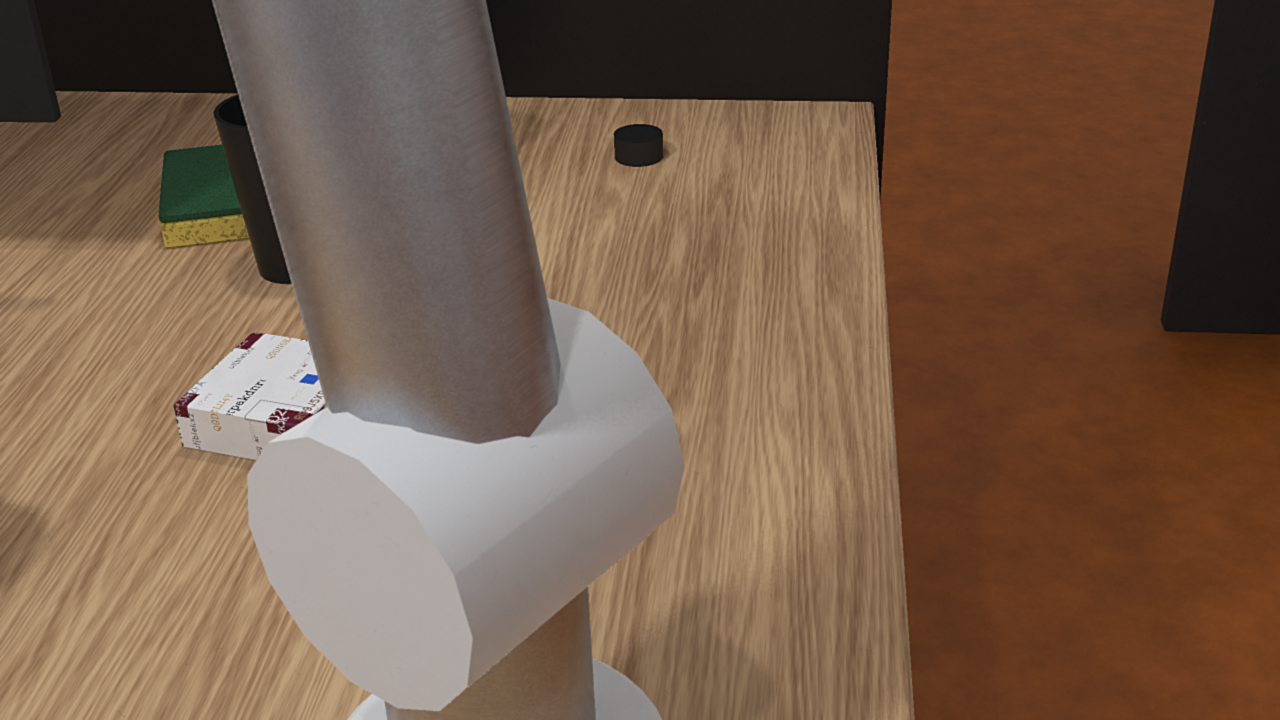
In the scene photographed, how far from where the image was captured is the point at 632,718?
58.5 centimetres

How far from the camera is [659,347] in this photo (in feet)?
2.933

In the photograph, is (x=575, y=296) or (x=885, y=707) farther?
(x=575, y=296)

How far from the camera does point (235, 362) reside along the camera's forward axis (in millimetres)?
838

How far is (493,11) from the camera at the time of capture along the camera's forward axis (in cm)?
120.9

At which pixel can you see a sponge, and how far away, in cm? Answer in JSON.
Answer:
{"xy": [198, 198], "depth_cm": 103.0}

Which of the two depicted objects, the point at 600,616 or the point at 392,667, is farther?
the point at 600,616

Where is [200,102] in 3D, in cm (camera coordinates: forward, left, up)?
(125.3, 36.0, 21.1)

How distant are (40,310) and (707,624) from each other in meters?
0.508

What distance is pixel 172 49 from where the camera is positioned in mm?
1254

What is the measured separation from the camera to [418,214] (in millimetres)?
432

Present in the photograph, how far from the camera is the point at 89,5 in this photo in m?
1.242

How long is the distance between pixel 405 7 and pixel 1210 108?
2.048m

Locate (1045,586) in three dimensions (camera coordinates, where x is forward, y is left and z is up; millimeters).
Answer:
(1903, -504, -282)

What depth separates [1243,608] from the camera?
6.096 feet

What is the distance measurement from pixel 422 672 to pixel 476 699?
0.039 m

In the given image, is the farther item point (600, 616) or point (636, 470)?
point (600, 616)

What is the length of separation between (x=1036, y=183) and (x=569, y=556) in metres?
2.597
